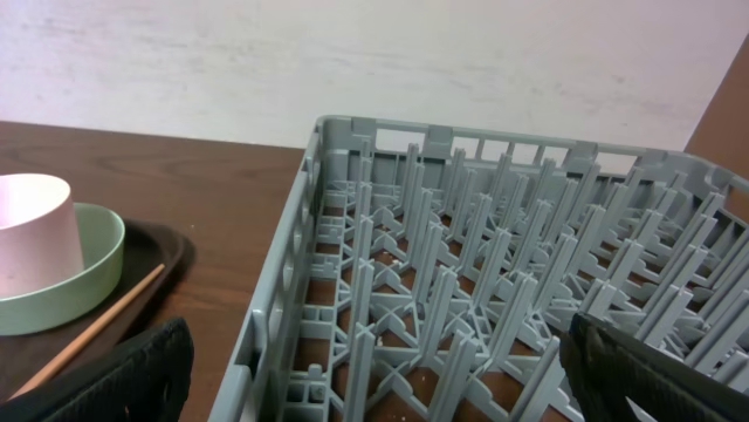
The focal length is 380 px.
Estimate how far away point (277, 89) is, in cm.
56.5
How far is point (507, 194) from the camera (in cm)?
46.3
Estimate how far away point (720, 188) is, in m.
0.42
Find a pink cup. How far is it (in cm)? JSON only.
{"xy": [40, 240], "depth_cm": 24.7}
